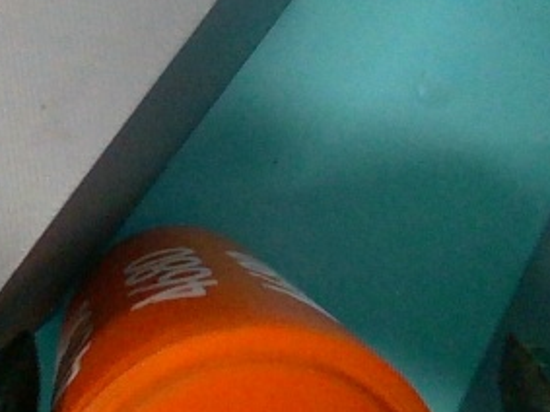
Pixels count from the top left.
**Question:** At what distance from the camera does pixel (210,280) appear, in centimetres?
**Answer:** 9.6 centimetres

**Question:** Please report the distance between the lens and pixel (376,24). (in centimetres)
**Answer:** 15.6 centimetres

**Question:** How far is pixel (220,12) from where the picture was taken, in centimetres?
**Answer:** 8.8 centimetres

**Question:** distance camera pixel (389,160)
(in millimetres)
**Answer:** 158 millimetres

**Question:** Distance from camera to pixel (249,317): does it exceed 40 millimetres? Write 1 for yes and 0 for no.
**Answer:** 1

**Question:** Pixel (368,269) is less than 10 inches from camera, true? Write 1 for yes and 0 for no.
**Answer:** 1

